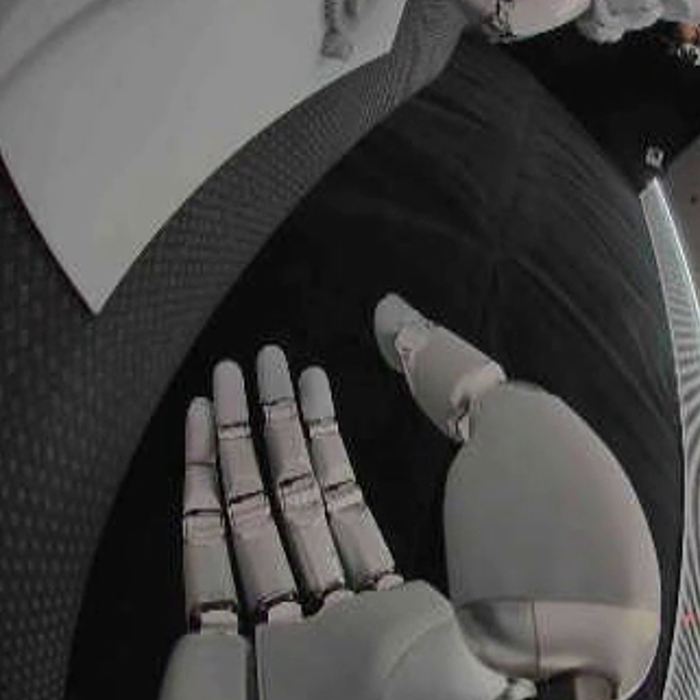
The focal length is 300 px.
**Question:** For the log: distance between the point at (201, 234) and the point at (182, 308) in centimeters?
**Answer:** Just about 5.1 cm.

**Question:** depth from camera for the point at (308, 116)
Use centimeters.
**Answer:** 25.1 cm from the camera.

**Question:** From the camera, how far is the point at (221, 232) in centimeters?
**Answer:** Its depth is about 22.8 cm.

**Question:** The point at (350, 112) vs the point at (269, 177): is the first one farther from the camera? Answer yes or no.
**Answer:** yes

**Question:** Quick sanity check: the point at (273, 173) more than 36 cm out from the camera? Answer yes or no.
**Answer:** no

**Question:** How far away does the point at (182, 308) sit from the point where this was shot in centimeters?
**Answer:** Estimated at 22.2 cm.

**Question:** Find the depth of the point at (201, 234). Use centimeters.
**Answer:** It's roughly 20.5 cm from the lens.

